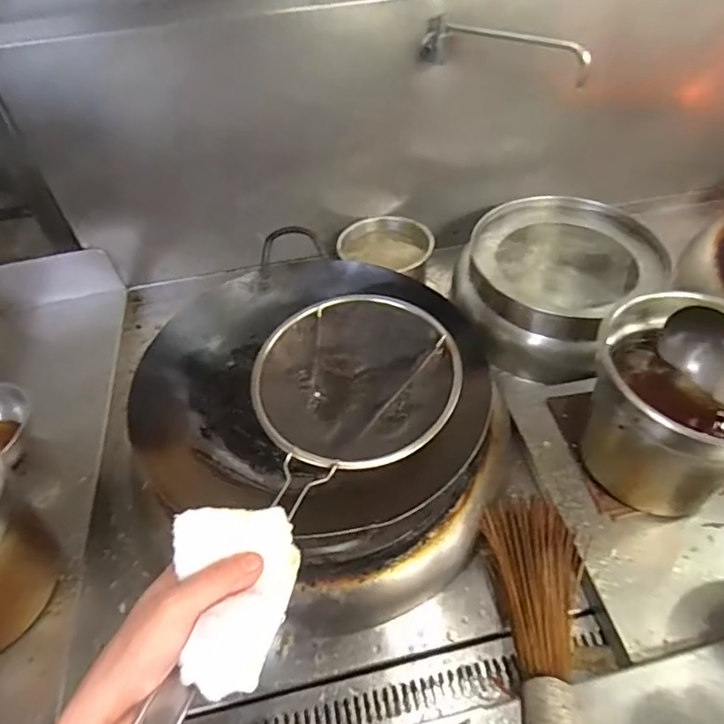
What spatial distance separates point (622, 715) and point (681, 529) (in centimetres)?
24.5

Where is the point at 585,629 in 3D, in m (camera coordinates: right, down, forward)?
(0.276, 0.328, 0.666)

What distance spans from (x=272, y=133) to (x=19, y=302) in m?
0.58

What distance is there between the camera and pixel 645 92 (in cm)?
97.6

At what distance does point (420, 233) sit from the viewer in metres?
1.00

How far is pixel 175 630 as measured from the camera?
1.109ft

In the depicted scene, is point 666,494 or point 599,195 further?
point 599,195

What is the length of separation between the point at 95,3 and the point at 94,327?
59.9cm

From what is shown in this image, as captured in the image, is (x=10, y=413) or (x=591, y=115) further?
(x=591, y=115)

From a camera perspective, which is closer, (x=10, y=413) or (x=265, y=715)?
(x=265, y=715)

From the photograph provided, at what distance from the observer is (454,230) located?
3.483 ft

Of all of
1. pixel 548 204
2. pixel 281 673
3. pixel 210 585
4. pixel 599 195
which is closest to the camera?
pixel 210 585

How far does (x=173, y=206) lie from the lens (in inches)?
37.31

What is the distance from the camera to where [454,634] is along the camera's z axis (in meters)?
0.67

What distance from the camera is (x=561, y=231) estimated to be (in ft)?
3.06

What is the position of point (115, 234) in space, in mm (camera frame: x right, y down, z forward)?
(-464, -241, 1002)

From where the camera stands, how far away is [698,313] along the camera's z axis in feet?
2.05

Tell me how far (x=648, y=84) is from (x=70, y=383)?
1164mm

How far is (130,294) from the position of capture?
104.7cm

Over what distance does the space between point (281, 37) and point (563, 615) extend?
85.0 centimetres

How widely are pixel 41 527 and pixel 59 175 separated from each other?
57.2 cm

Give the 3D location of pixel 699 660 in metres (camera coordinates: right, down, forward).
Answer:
(0.362, 0.320, 0.579)

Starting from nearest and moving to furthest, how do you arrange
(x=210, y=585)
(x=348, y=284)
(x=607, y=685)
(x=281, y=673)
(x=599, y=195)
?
(x=210, y=585), (x=607, y=685), (x=281, y=673), (x=348, y=284), (x=599, y=195)
